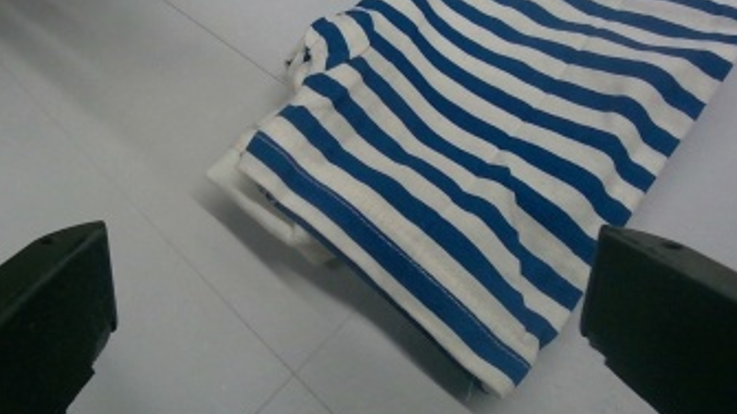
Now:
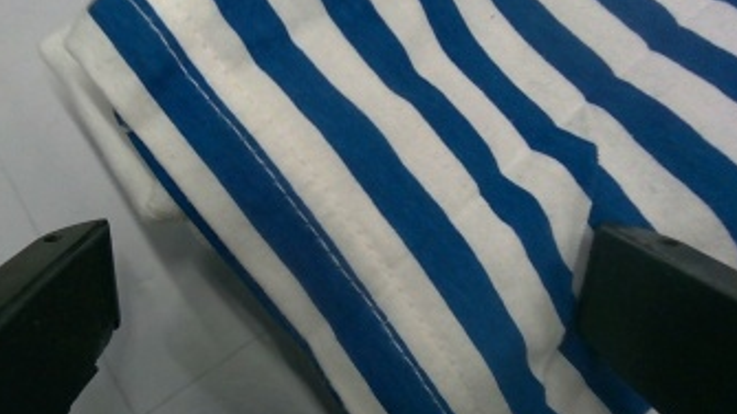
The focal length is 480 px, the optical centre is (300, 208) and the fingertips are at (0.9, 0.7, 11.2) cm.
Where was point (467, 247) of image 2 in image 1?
[453, 226]
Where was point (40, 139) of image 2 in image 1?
[195, 230]
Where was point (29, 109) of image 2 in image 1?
[185, 214]
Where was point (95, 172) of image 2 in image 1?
[232, 242]
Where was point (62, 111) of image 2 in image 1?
[206, 212]
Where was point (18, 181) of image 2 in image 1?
[187, 256]
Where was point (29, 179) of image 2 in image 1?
[194, 254]
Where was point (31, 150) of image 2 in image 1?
[191, 237]
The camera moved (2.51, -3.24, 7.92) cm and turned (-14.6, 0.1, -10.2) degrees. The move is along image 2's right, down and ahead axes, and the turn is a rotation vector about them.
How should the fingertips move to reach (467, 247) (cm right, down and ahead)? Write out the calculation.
Match in image 1: (453, 226)
Lens distortion: small
Corrected for the turn = (453, 226) rotated by (14.6, -0.1, 10.2) degrees = (460, 130)
Shift in y = 130 - 247 = -117 px
Pixels from centre = 130 - 208 = -78 px
Depth = (focal length · move down - pixels from centre · move ahead) / shift = (480 · (-3.24) - (-78) · 7.92) / (-117) = (-1555.2 - (-617.76)) / (-117) = -937.44 / (-117) = 8.0 cm
Right of the camera = (x - centre x) · depth / focal length = (467 - 300) · 8.0 / 480 = 2.8 cm
Down from the camera = (y - centre y) · depth / focal length = (247 - 208) · 8.0 / 480 = 0.7 cm
From the fingertips = (right, down, depth) - fingertips = (2.8, 0.7, 8.0) - (0.9, 0.7, 11.2) = (1.9, 0.0, -3.2) cm
If I closed now, would that point be between the fingertips? maybe
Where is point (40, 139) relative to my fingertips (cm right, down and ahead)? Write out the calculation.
Match in image 1: (195, 230)
Lens distortion: small
Corrected for the turn = (195, 230) rotated by (14.6, -0.1, 10.2) degrees = (200, 87)
Shift in x = 200 - 40 = 160 px
Pixels from centre = 200 - 300 = -100 px
Depth = (focal length · move right - pixels from centre · move ahead) / shift = (480 · 2.51 - (-100) · 7.92) / 160 = (1204.8 - (-792)) / 160 = 1996.8 / 160 = 12.5 cm
Right of the camera = (x - centre x) · depth / focal length = (40 - 300) · 12.5 / 480 = -6.8 cm
Down from the camera = (y - centre y) · depth / focal length = (139 - 208) · 12.5 / 480 = -1.8 cm
From the fingertips = (right, down, depth) - fingertips = (-6.8, -1.8, 12.5) - (0.9, 0.7, 11.2) = (-7.7, -2.5, 1.3) cm
If I closed now, would that point be between the fingertips? no
